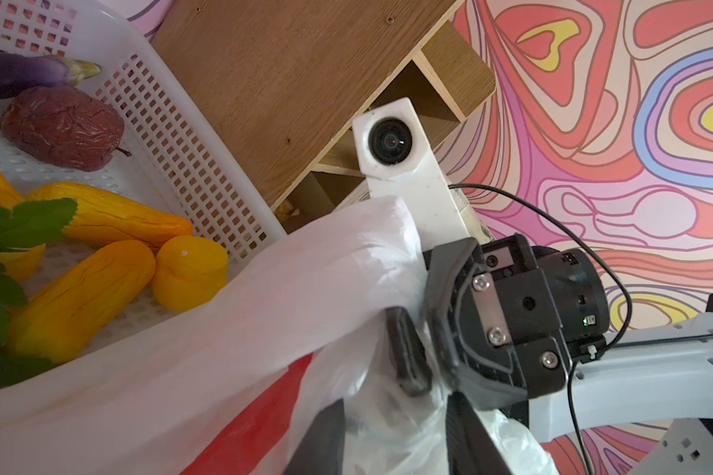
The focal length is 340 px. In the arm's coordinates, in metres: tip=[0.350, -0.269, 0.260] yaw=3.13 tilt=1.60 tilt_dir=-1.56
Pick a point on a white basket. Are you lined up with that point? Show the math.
White basket: pixel (172, 142)
Going straight down, the gripper lands at: (392, 417)
Error right in the image ~ -0.170 m
Error up in the image ~ 0.313 m
Image right, in the arm's axes = (cos(yaw), sin(yaw)) = (cos(3.13), sin(3.13)) = (-1.000, 0.012)
Image up, in the arm's axes = (-sin(yaw), cos(yaw)) = (-0.012, -1.000)
Move = error right * image right + error up * image up = -0.170 * (-1.000, 0.012) + 0.313 * (-0.012, -1.000) = (0.166, -0.315) m
New position = tip + move = (0.350, -0.269) + (0.166, -0.315) = (0.516, -0.584) m
Length of the move = sqrt(0.166**2 + (-0.315)**2) = 0.356 m
Lined up (within 0.02 m)? 0.356 >= 0.02, so no
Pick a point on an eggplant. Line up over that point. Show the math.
Eggplant: pixel (0, 77)
Going straight down, the gripper lands at: (392, 417)
Error right in the image ~ -0.284 m
Error up in the image ~ 0.257 m
Image right, in the arm's axes = (cos(yaw), sin(yaw)) = (cos(3.13), sin(3.13)) = (-1.000, 0.012)
Image up, in the arm's axes = (-sin(yaw), cos(yaw)) = (-0.012, -1.000)
Move = error right * image right + error up * image up = -0.284 * (-1.000, 0.012) + 0.257 * (-0.012, -1.000) = (0.281, -0.260) m
New position = tip + move = (0.350, -0.269) + (0.281, -0.260) = (0.631, -0.529) m
Length of the move = sqrt(0.281**2 + (-0.260)**2) = 0.383 m
Lined up to begin with (within 0.02 m)? 0.383 >= 0.02, so no
